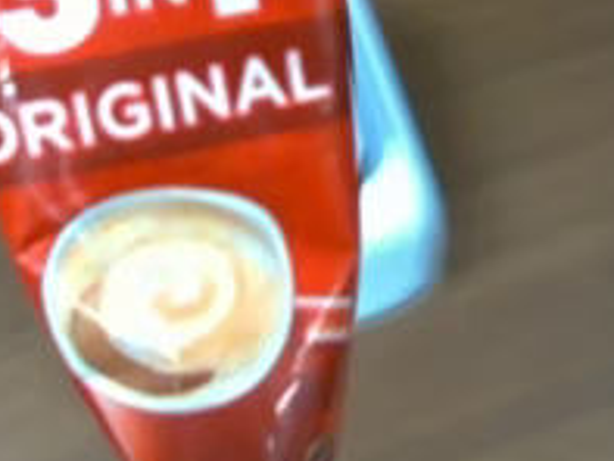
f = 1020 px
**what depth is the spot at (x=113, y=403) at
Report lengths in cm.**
~7.2 cm

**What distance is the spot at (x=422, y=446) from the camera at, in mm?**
~345 mm

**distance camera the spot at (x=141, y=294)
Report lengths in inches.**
~2.8 in

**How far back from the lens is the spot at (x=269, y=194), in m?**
~0.070 m

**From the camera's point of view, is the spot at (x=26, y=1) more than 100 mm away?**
no

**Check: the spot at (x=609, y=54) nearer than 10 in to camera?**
no

